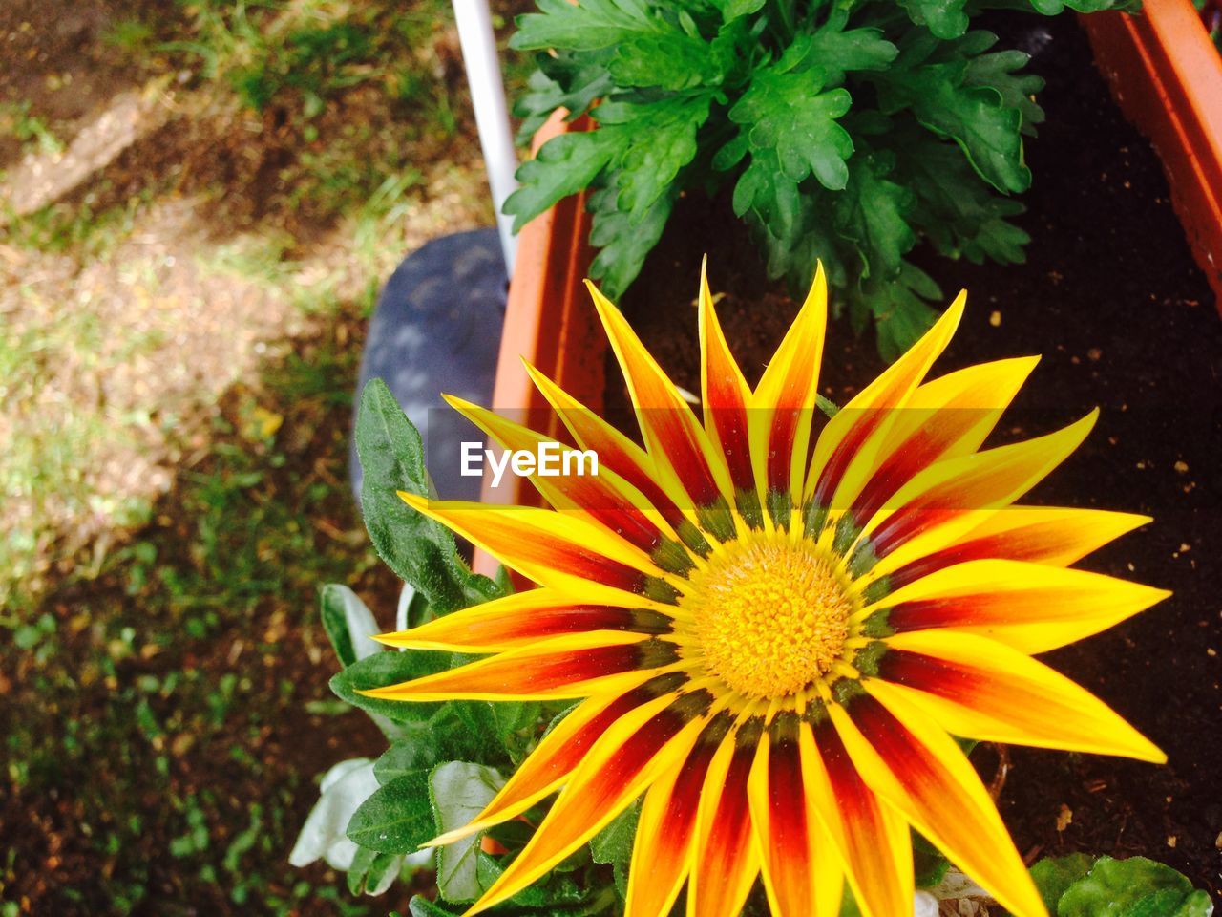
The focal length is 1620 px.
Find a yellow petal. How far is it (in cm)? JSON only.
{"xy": [546, 671], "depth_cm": 18.6}
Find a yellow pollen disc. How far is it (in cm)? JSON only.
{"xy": [771, 616], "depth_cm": 19.9}
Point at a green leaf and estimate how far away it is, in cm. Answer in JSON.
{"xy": [402, 521], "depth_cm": 21.6}
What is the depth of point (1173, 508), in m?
0.266
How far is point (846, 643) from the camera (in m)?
0.200
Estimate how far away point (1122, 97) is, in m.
0.291
